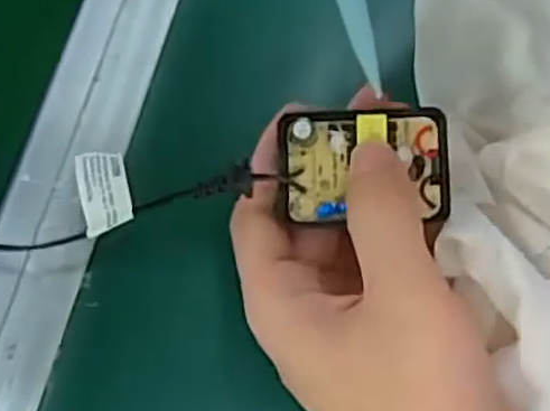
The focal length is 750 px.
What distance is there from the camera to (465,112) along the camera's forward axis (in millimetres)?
325

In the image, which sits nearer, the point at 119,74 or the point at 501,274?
the point at 501,274

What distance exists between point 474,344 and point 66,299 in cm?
16.8

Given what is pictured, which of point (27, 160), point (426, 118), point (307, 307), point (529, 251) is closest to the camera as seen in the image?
point (307, 307)

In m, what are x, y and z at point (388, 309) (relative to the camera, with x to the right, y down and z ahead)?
(0.031, 0.029, 0.207)

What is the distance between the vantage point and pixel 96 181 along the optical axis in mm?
284

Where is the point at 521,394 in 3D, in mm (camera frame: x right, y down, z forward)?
(81, 62, 245)

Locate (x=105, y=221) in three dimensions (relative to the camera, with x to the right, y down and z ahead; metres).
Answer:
(-0.061, 0.005, 0.270)

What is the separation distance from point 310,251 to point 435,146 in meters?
0.057

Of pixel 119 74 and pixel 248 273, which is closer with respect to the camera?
pixel 248 273

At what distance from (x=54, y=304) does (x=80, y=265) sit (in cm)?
1.8

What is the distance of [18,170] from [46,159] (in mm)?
12

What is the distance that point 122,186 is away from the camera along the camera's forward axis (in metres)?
0.279

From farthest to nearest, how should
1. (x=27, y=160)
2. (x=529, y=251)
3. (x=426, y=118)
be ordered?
(x=27, y=160) > (x=529, y=251) > (x=426, y=118)

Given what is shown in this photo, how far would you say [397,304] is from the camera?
207 mm

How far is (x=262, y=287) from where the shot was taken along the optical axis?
0.240 meters

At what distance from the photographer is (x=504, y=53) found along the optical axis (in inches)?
13.09

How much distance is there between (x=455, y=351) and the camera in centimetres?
20.4

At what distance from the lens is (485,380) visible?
20.4 cm

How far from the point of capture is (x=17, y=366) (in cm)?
29.8

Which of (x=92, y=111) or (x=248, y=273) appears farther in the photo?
(x=92, y=111)

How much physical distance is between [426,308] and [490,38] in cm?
17.6

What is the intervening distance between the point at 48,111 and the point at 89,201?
0.062 m
